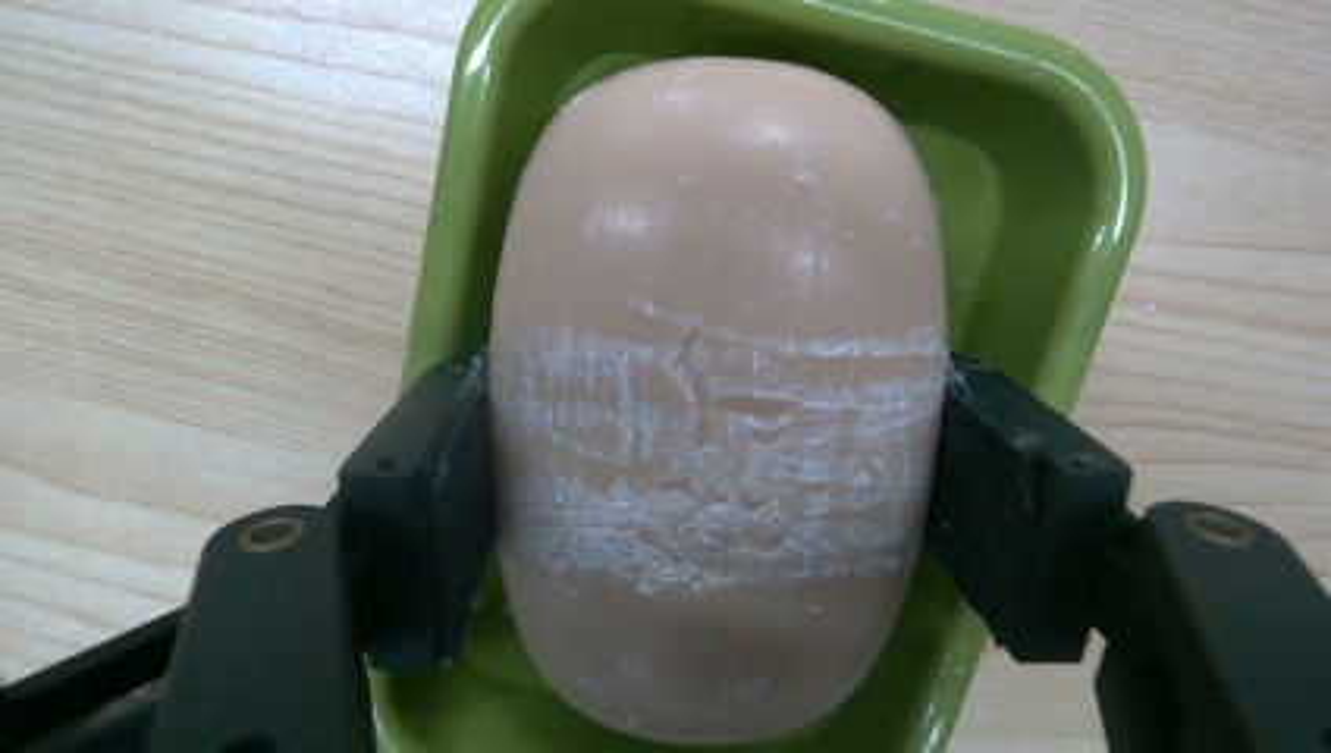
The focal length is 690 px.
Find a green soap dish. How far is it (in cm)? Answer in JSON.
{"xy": [1009, 108], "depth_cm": 9.6}
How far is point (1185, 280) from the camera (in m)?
0.13
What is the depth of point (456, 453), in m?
0.07
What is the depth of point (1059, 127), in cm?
9.2
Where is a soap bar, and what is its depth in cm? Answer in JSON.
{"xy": [717, 337], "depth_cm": 6.2}
